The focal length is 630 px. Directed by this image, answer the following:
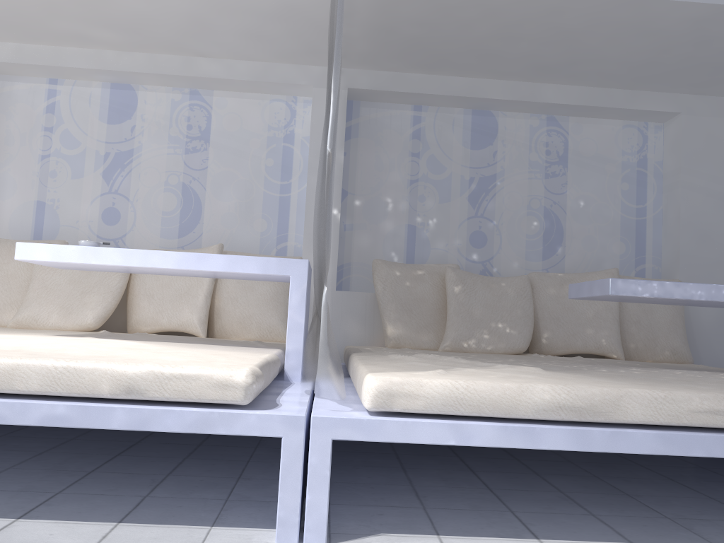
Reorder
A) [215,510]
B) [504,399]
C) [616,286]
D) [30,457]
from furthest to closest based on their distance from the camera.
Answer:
[616,286] → [30,457] → [215,510] → [504,399]

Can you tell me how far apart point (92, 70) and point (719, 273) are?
12.6 ft

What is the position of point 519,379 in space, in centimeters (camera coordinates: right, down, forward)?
(41, 28, 163)

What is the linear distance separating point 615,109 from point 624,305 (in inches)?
46.8

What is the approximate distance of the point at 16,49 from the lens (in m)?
3.56

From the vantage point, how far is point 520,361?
2646 mm

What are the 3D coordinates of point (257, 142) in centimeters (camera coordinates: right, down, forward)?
(-63, -78, 380)

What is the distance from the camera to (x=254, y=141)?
3.80 metres

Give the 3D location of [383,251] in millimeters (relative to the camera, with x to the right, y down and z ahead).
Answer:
(130, -122, 3785)

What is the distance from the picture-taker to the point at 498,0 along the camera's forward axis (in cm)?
281

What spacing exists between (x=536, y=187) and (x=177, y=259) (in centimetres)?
239

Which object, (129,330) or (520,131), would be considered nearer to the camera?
(129,330)

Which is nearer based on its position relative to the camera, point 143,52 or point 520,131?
point 143,52

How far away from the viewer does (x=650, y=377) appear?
2.07 m

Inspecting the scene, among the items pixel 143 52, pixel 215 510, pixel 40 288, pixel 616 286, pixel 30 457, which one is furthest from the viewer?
pixel 143 52

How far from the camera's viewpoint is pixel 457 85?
145 inches

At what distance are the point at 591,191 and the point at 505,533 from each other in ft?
9.02

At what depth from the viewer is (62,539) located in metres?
1.42

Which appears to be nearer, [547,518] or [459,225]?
[547,518]

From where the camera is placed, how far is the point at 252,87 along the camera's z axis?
3724mm

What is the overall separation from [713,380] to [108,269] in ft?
7.39

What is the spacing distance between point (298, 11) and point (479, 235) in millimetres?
1662

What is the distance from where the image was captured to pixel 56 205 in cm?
370
